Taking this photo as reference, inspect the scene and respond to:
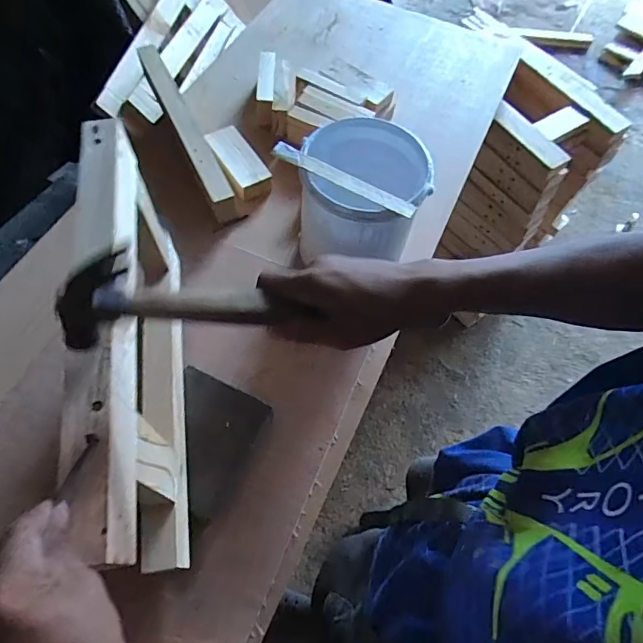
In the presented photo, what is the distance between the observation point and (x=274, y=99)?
906 millimetres

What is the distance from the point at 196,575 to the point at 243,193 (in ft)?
1.939

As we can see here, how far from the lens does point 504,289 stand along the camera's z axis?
1.273 ft

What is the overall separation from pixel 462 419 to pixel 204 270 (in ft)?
3.535

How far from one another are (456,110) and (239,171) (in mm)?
526

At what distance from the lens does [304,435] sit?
0.656m

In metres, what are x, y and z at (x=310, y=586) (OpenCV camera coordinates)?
(-0.029, 0.709, 1.274)

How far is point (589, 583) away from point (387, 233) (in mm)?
464

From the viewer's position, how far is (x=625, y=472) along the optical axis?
0.286 m

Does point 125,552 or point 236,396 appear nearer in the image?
point 125,552

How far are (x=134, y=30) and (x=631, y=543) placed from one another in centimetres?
178.4

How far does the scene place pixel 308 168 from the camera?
0.632m

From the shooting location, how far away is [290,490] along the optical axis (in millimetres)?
626

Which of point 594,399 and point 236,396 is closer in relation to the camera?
point 594,399

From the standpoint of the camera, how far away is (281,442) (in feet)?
2.120

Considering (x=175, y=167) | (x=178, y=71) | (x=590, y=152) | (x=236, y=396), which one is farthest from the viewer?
(x=178, y=71)

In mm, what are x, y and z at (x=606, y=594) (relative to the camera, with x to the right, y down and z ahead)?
(135, 129, 224)

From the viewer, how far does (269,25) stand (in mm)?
1128

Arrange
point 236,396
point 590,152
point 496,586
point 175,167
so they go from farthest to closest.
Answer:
point 175,167, point 590,152, point 236,396, point 496,586

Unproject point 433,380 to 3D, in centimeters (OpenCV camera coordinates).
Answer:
(37.3, 19.7, 158.6)

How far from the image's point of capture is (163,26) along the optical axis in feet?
4.784

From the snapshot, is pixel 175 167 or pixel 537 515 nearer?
pixel 537 515

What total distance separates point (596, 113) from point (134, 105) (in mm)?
1185
